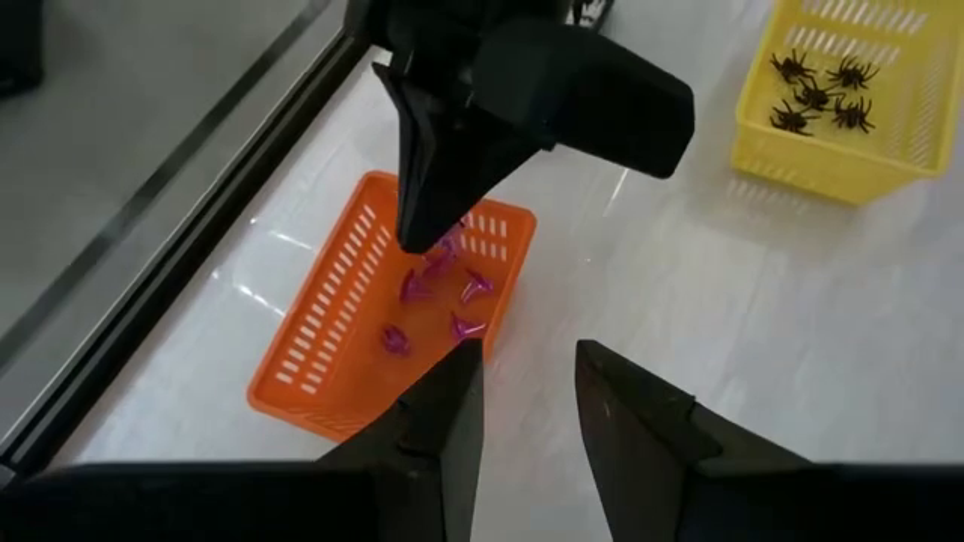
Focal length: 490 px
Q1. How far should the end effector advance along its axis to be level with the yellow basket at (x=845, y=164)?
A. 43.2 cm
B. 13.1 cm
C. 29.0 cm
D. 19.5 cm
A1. D.

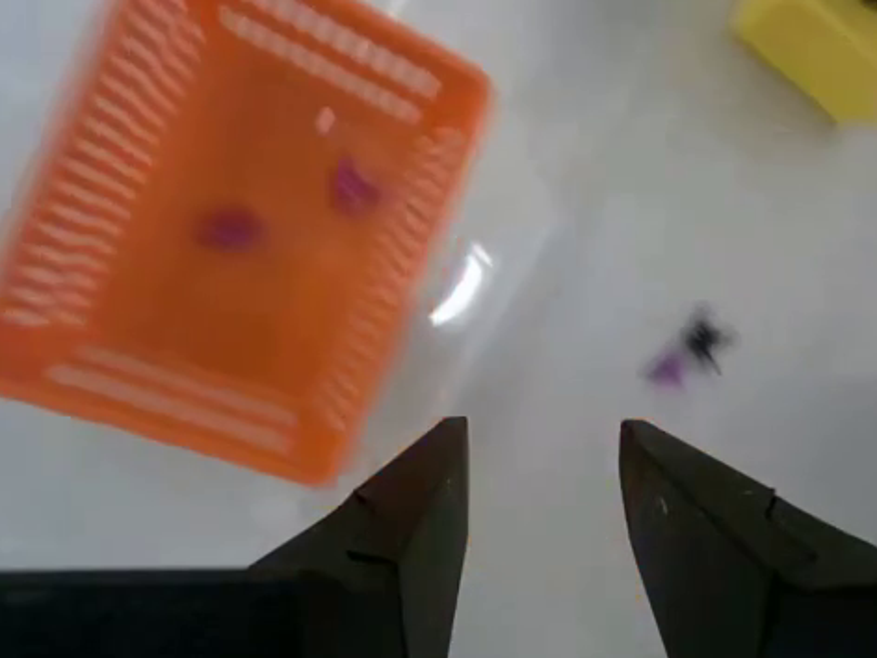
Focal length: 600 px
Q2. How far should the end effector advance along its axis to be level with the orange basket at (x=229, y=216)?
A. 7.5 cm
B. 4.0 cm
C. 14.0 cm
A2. C.

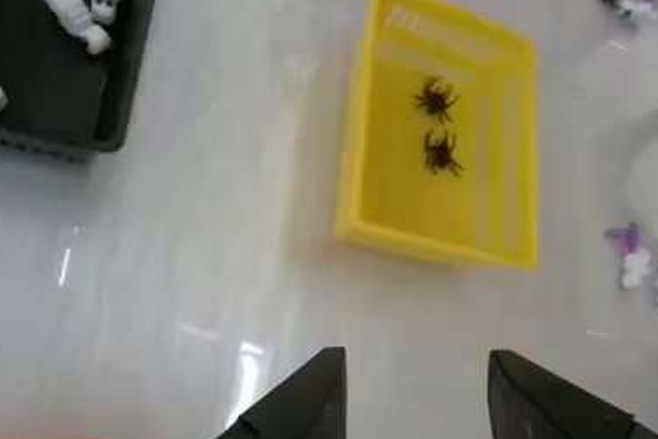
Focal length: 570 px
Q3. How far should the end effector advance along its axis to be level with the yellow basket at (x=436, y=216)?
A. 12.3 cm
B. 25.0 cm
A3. B.

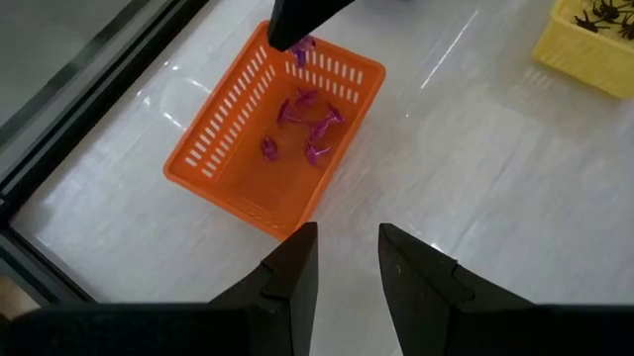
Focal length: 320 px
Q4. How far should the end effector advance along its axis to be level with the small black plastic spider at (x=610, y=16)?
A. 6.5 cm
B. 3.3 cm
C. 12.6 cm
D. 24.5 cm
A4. D.

